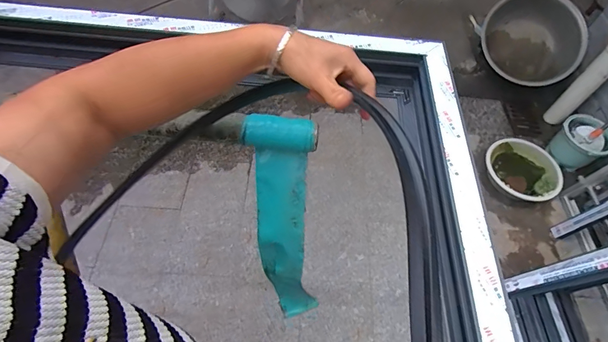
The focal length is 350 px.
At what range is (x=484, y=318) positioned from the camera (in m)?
0.331

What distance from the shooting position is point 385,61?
0.551 m

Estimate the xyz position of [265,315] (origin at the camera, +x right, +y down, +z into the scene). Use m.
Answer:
(-0.155, 0.584, 1.395)

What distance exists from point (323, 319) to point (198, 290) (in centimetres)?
52.4

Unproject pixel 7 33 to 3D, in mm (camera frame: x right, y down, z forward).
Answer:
(-466, -215, 545)

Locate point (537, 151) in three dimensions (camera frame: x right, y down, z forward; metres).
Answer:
(1.178, -0.098, 1.752)

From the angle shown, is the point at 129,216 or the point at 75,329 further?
the point at 129,216

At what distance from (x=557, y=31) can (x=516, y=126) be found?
628 millimetres

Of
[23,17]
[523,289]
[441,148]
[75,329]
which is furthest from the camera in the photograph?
[523,289]

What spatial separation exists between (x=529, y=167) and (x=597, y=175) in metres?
0.262

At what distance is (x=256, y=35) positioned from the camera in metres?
0.374

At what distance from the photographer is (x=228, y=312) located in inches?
54.86

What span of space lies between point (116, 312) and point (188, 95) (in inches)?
9.10

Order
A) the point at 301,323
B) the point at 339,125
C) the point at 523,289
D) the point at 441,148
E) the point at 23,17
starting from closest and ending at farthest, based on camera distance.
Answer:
the point at 441,148 → the point at 23,17 → the point at 523,289 → the point at 301,323 → the point at 339,125

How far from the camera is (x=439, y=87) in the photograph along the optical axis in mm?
494

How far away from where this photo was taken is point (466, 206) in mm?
397

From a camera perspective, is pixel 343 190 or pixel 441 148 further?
pixel 343 190

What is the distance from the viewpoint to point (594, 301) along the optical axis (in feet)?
4.828

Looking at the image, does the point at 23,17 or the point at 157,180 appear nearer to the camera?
the point at 23,17

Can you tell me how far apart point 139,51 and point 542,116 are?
228.8cm

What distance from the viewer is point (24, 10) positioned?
53.0 cm

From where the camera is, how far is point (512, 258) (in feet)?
5.086

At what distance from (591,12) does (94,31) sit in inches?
102.88
